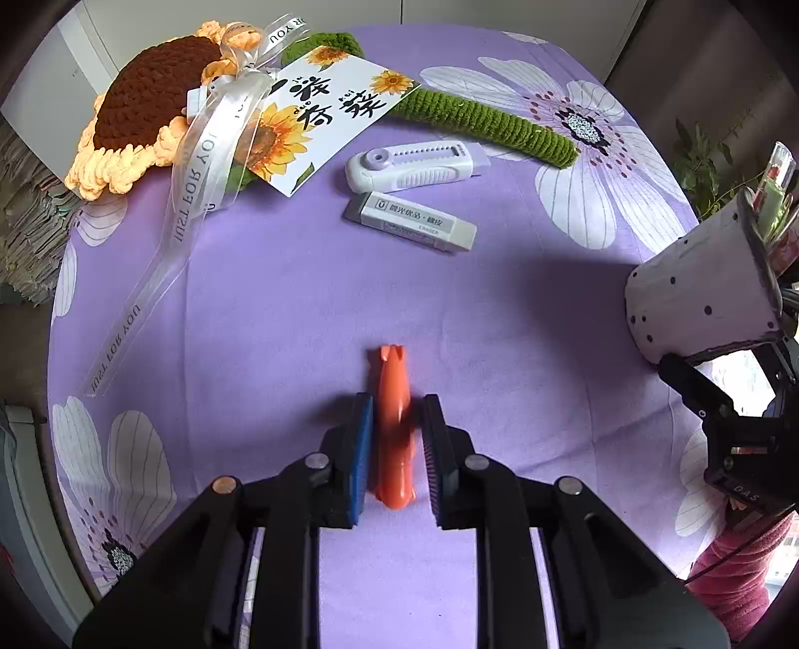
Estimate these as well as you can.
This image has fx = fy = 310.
Report the point-to-point distance between the white eraser seen at (409, 220) and the white-lilac correction tape seen at (417, 164).
around 3.4 cm
Please work out how wide the white eraser is.
around 1.8 cm
Report the depth value at the white-lilac correction tape.
around 14.2 cm
At what distance from the camera does the sunflower card appear?
around 13.8 cm
